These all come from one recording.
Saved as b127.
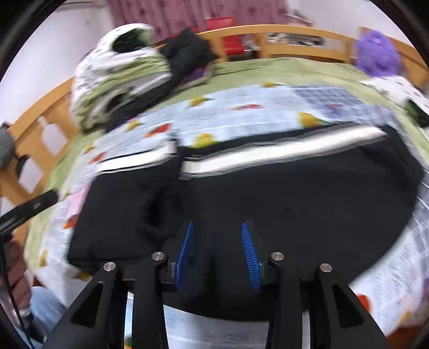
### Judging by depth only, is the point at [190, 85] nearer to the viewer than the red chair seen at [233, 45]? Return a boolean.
True

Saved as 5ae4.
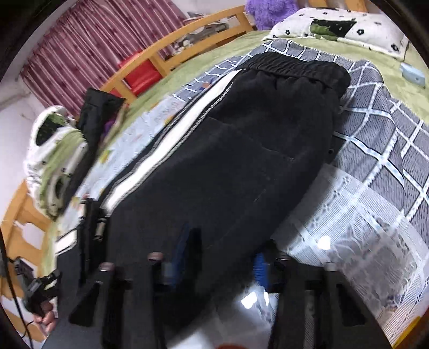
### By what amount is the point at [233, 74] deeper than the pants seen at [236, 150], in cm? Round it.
4

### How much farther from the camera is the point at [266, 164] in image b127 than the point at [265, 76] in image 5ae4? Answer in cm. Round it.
10

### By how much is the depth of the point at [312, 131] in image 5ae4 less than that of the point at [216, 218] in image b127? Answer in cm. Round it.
10

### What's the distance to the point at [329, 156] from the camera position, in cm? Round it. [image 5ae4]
10

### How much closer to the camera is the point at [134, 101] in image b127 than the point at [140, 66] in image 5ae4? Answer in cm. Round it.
91

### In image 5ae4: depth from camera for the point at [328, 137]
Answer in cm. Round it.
10

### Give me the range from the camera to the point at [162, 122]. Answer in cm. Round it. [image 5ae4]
35

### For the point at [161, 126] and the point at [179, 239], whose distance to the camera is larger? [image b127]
point at [161, 126]

